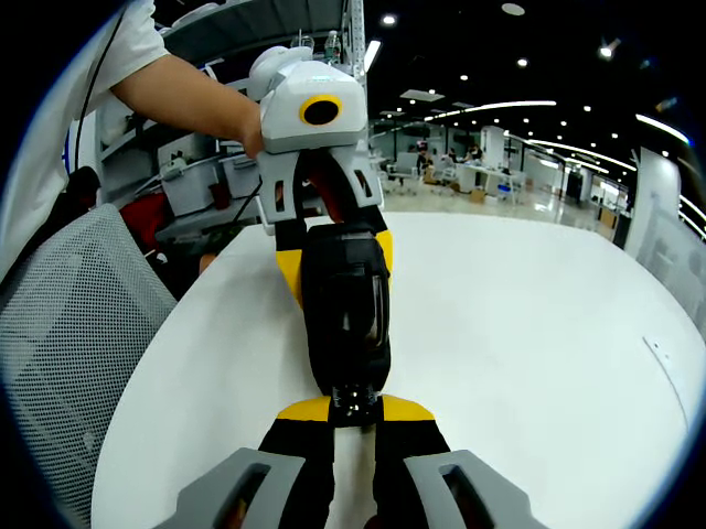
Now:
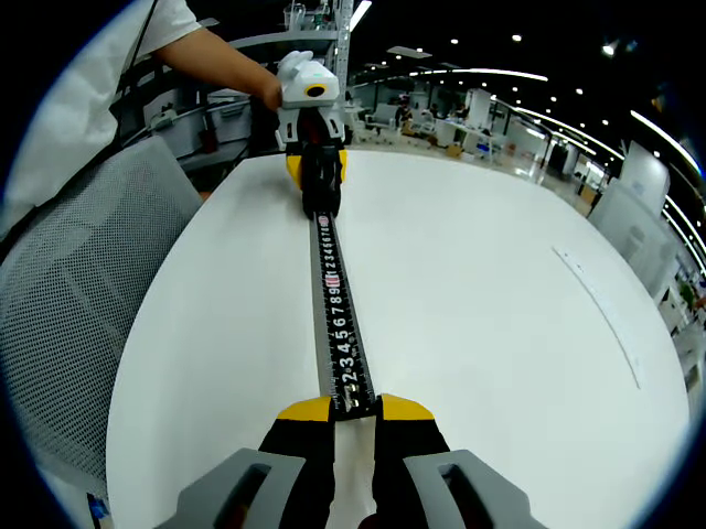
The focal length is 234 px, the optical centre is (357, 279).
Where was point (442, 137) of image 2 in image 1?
[464, 182]
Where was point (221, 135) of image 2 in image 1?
[234, 189]
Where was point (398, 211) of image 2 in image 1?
[474, 341]
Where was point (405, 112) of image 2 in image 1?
[425, 160]
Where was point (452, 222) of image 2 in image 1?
[551, 348]
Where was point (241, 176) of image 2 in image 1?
[232, 258]
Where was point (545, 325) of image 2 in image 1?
out of view
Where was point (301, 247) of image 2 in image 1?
hidden
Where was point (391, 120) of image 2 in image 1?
[413, 169]
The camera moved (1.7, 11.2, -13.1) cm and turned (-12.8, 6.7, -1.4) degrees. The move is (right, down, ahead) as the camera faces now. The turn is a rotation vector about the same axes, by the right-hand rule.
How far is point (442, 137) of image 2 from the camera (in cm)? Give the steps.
In image 1: (464, 182)
Lens distortion: too large to triangulate
Estimated depth ≈ 390.0 cm
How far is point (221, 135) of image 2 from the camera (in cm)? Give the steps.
In image 1: (234, 189)
Lens distortion: too large to triangulate
Estimated depth ≈ 97.8 cm
